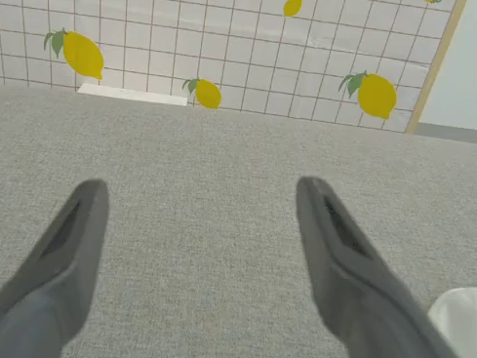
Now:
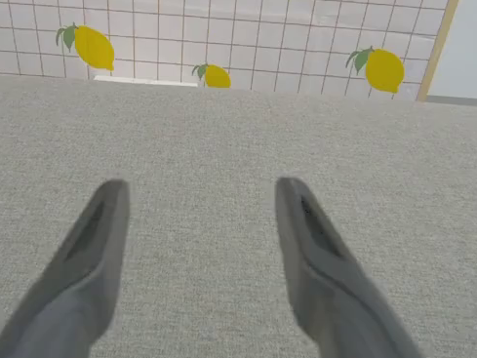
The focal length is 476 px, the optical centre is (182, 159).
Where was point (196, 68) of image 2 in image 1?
[187, 82]
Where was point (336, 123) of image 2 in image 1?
[339, 157]
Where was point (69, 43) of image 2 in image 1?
[57, 48]
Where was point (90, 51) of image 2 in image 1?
[78, 58]
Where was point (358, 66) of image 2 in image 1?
[351, 90]
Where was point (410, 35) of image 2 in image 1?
[404, 62]
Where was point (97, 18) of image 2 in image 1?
[87, 24]
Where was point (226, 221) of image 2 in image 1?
[225, 267]
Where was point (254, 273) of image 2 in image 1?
[255, 331]
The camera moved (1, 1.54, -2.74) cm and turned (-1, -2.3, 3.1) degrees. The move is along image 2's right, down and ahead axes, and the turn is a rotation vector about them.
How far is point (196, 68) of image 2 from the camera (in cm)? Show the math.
In image 1: (187, 82)
Lens distortion: small
Without the rotation = (187, 82) rotated by (1, 2.3, -3.1) degrees = (202, 73)
Disparity in x = 202 - 196 = 6 px, too small to triangulate
Depth ≈ 99.1 cm
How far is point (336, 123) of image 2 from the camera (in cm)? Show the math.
In image 1: (339, 157)
Lens distortion: small
Without the rotation = (339, 157) rotated by (1, 2.3, -3.1) degrees = (360, 139)
Disparity in x = 360 - 336 = 24 px
Pixels from centre = 360 - 182 = 178 px
Depth = (focal length · move right - pixels from centre · move ahead) / disparity = (476 · 1 - 178 · (-2.74)) / 24 = (476 - (-487.72)) / 24 = 963.72 / 24 = 40.2 cm
